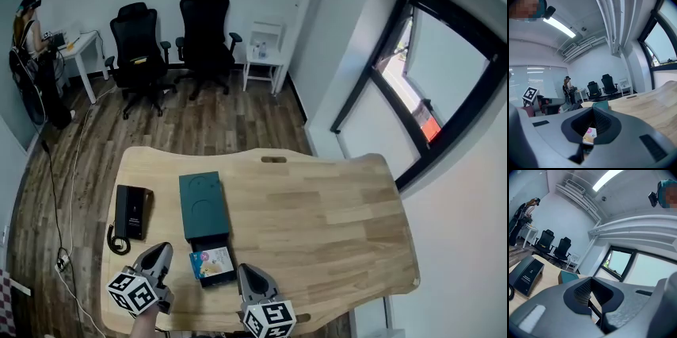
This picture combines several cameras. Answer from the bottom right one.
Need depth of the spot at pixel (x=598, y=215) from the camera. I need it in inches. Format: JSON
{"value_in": 84.8}
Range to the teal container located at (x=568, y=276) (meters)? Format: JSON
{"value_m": 0.323}
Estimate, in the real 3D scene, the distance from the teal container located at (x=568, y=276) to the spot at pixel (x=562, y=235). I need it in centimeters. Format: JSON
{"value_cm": 215.3}
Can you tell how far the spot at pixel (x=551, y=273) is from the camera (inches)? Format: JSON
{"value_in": 12.0}
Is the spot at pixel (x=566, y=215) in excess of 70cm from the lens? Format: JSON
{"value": true}
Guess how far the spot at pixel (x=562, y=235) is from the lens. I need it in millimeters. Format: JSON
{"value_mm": 1883}
